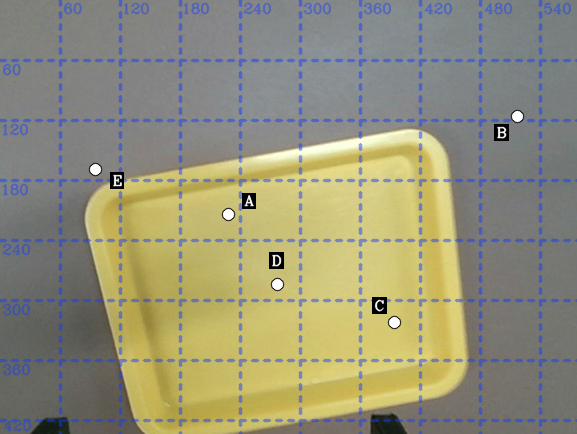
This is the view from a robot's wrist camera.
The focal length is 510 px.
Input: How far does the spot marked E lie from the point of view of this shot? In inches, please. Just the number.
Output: 18.5
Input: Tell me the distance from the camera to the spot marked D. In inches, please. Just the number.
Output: 19.8
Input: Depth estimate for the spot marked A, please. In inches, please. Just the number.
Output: 19.2
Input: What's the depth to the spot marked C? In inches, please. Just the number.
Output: 20.4
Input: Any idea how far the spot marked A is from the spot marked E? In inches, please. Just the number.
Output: 5.2
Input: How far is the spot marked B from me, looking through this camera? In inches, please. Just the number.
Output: 19.4
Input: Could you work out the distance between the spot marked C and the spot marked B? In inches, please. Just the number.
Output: 9.0
